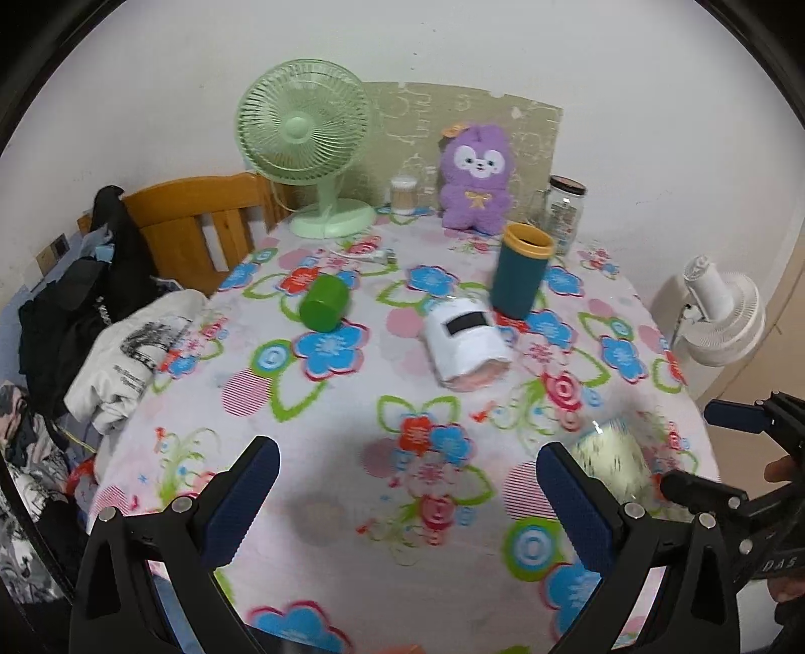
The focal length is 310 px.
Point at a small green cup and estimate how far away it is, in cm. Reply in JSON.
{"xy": [322, 310], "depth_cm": 32.7}
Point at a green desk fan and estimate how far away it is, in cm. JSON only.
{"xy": [306, 116], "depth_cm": 32.6}
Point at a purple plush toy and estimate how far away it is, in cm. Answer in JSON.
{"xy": [476, 162], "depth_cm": 47.6}
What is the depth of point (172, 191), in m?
0.561
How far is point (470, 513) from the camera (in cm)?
21.7
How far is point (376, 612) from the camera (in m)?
0.160
